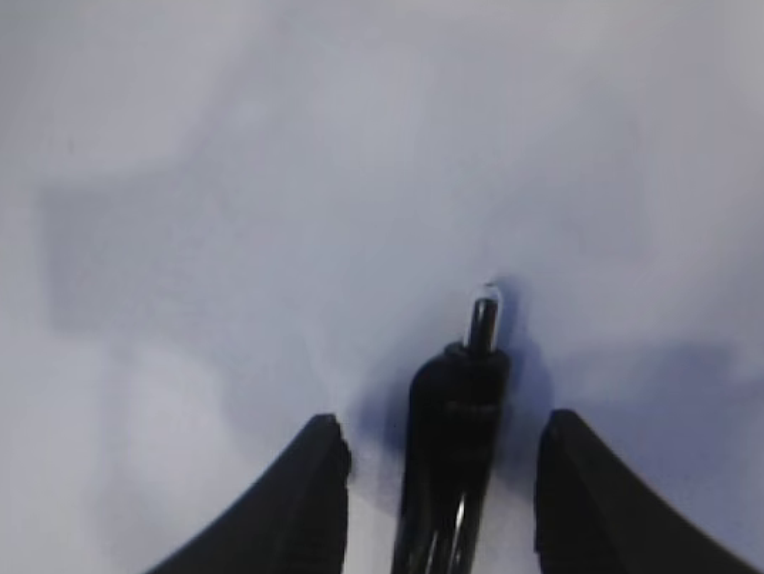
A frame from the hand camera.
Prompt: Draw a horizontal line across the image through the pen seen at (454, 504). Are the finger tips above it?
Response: yes

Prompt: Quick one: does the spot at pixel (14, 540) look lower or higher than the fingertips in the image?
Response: lower

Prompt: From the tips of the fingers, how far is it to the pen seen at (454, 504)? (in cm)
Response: about 1.2 cm

